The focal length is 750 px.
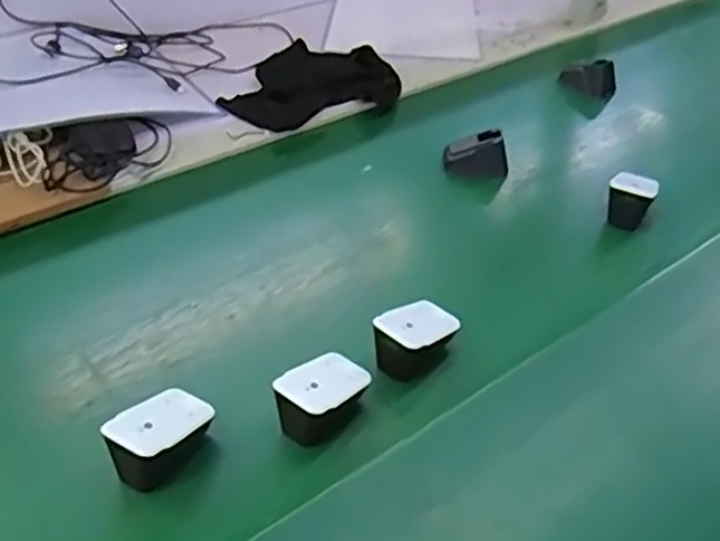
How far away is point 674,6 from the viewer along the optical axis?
3.875ft

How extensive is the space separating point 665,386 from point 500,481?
0.169 metres

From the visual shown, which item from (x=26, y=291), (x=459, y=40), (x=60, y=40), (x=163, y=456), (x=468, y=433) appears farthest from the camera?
(x=459, y=40)

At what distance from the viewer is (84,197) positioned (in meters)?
0.726

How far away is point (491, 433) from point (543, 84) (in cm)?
56.5

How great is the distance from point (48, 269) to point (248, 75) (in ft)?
1.268

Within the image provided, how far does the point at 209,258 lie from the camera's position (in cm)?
69.3

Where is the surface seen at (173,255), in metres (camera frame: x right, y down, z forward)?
(-0.166, -0.013, 0.678)

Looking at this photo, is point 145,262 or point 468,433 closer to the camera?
point 468,433

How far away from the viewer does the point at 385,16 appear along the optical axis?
42.72 inches

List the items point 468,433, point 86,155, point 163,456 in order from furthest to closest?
point 86,155 > point 468,433 > point 163,456

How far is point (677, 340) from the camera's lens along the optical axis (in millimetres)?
619

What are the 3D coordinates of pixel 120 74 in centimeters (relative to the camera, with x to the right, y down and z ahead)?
(-27.2, -22.3, 86.6)

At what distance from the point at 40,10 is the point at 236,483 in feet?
2.187

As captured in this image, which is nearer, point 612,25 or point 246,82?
point 246,82

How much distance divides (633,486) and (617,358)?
110 mm

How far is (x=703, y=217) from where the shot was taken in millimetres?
764

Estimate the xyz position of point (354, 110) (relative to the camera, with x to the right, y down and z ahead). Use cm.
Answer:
(-0.6, -18.7, 87.3)

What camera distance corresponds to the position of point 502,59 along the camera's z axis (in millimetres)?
994

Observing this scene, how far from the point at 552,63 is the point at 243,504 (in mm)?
744

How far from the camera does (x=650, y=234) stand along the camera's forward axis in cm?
72.3

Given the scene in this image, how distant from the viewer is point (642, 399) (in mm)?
578

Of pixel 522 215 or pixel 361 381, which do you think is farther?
pixel 522 215
